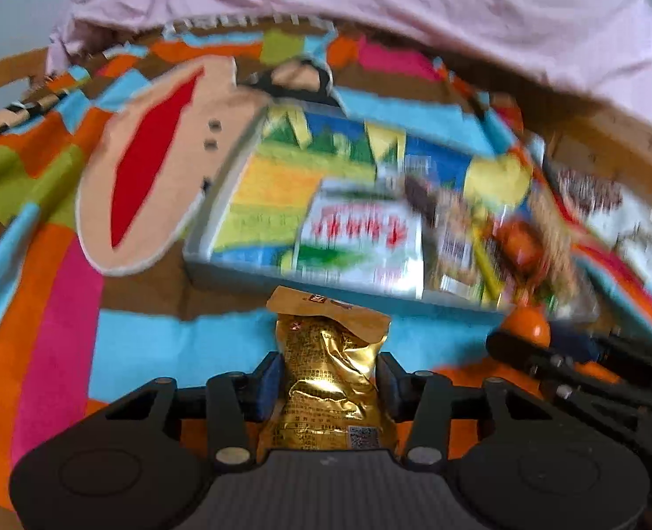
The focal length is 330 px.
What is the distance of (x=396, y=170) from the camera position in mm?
358

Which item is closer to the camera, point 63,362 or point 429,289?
point 63,362

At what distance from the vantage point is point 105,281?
0.19m

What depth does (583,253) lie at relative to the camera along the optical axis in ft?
0.95

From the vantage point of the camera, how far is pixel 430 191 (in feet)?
0.99

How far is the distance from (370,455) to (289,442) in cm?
6.9

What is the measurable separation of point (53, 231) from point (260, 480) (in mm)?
253

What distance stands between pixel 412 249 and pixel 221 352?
0.16m

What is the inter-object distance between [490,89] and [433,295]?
0.62 meters

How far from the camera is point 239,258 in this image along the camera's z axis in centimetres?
25.3

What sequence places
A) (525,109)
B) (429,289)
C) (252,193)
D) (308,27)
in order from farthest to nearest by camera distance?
1. (525,109)
2. (308,27)
3. (252,193)
4. (429,289)

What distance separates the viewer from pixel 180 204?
24.9 centimetres

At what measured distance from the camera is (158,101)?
0.32m

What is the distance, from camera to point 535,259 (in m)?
0.25

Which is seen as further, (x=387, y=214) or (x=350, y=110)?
(x=350, y=110)

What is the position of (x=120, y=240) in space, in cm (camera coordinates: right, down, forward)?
(-15.6, -2.1, 21.3)

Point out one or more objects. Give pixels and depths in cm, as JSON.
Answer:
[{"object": "gold foil snack packet", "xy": [329, 372], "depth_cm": 13.6}, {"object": "shallow tray", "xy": [239, 280], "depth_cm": 21.7}, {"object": "multicoloured blanket", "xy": [151, 341], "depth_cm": 17.7}]

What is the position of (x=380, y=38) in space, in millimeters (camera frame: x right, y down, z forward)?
(96, -408, 477)
